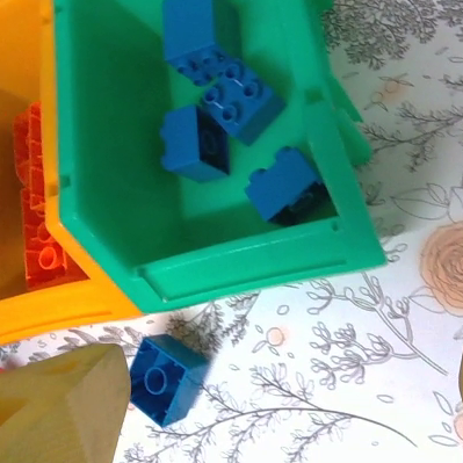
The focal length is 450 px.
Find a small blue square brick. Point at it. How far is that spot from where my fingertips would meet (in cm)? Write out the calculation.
Where the fingertips would meet: pixel (294, 362), depth ≈ 9.3 cm
Small blue square brick: pixel (243, 103), depth ≈ 23.2 cm
Ahead = object depth − fingertip depth = 23.2 − 9.3 = 13.9 cm
Right of the fingertips ≈ -2.5 cm
Down from the fingertips ≈ -8.0 cm
Distance = √(ahead² + right² + down²) = √(13.9² + (-2.5)² + (-8.0)²) = 16.2 cm
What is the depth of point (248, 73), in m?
0.232
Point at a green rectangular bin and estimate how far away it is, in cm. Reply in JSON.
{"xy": [178, 241], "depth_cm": 24.2}
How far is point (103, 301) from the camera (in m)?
0.220
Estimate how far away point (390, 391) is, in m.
0.199
